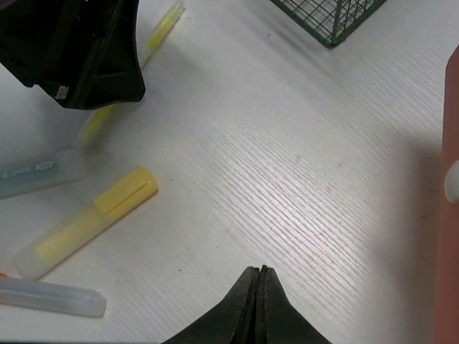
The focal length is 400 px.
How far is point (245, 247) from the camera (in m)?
0.305
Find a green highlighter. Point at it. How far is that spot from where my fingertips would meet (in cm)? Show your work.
Where the fingertips would meet: at (259, 277), depth: about 14.9 cm
Green highlighter: at (46, 170), depth: about 30.3 cm
Ahead = object depth - fingertip depth = 30.3 - 14.9 = 15.4 cm
Right of the fingertips: about -16.8 cm
Down from the fingertips: about -6.4 cm
Straight-line distance = sqrt(ahead^2 + right^2 + down^2) = sqrt(15.4^2 + (-16.8)^2 + (-6.4)^2) = 23.7 cm
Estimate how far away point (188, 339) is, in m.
0.083
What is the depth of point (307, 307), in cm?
29.7
